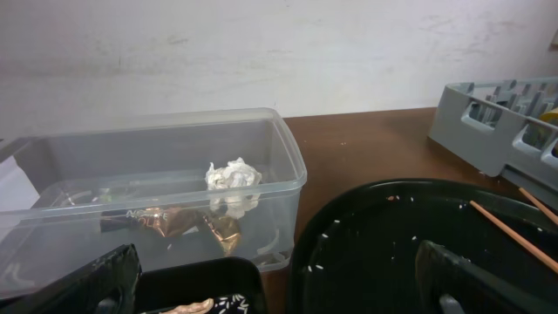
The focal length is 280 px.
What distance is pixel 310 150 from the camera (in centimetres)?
51.6

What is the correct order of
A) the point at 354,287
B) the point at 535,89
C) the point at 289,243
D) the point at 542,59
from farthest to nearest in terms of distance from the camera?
the point at 542,59, the point at 535,89, the point at 289,243, the point at 354,287

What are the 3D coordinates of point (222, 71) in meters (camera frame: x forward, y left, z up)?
(0.569, 0.115, 0.173)

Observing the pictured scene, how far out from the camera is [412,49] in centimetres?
62.4

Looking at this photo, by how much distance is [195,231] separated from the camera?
0.872 feet

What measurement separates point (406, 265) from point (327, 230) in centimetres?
9.0

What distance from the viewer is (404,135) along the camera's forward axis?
57.3cm

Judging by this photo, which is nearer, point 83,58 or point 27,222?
point 27,222

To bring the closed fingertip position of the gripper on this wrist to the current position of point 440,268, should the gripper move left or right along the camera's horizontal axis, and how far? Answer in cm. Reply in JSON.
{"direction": "right", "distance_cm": 4.7}

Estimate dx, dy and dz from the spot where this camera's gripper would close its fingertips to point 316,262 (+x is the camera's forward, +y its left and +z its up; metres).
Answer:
(0.201, -0.039, -0.075)

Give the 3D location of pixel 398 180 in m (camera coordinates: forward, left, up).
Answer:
(0.392, -0.165, -0.031)

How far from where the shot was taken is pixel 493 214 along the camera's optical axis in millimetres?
358

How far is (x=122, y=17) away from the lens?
0.487 meters

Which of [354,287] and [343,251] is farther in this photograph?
[343,251]

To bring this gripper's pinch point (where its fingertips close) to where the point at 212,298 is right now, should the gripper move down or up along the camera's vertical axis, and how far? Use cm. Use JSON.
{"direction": "down", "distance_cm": 9.5}

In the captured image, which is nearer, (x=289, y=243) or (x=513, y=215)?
(x=289, y=243)

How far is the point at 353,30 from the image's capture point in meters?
0.579

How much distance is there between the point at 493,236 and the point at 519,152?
0.152 m

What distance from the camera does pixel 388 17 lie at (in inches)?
22.83

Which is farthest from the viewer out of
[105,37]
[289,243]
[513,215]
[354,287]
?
[105,37]

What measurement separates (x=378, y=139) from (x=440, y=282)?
0.499 meters

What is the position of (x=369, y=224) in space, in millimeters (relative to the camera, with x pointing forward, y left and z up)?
(344, -109, -81)

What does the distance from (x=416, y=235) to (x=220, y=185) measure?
0.806 ft

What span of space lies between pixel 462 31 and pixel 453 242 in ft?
1.736

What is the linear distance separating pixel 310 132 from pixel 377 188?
23.2 centimetres

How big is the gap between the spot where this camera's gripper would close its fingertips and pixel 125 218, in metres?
0.182

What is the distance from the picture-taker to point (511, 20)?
635mm
